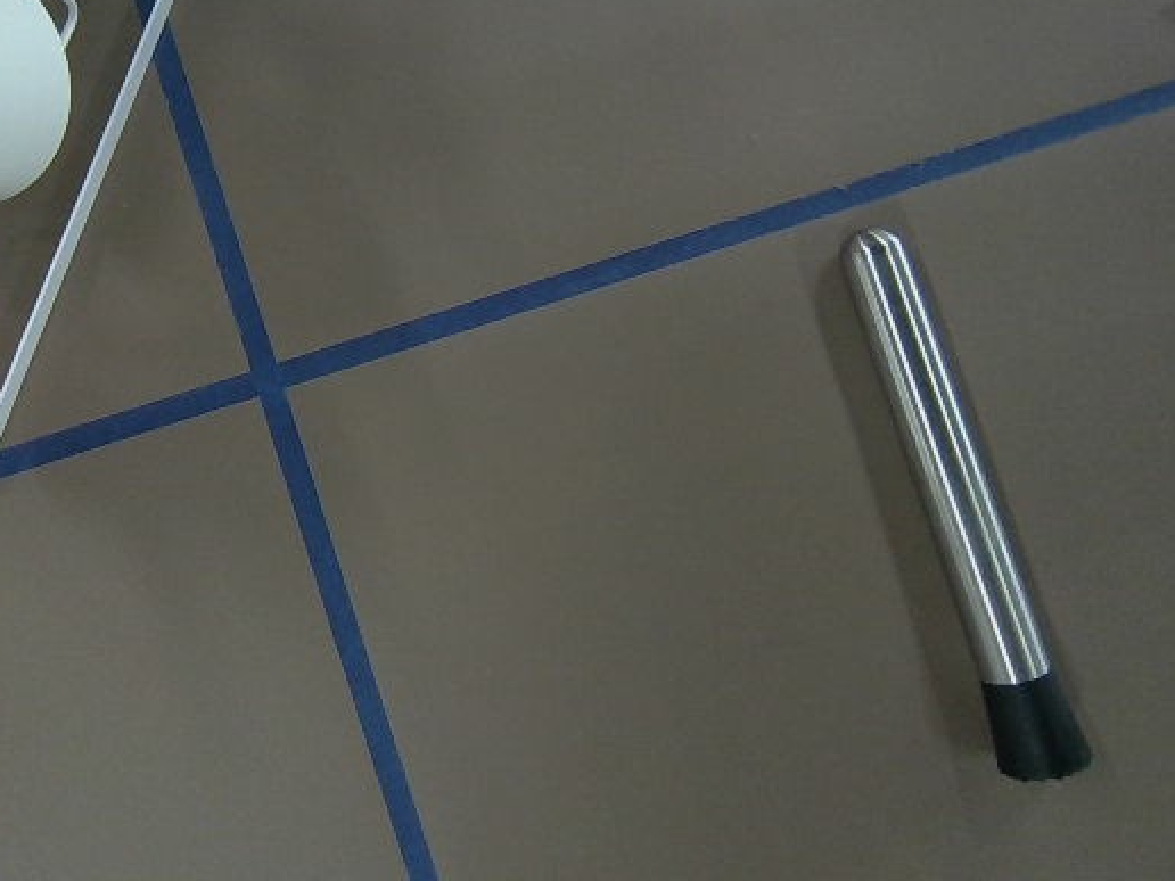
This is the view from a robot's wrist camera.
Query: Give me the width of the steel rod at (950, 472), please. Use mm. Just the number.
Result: 28
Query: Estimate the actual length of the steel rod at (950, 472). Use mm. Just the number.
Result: 213
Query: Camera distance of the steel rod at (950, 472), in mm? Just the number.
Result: 398
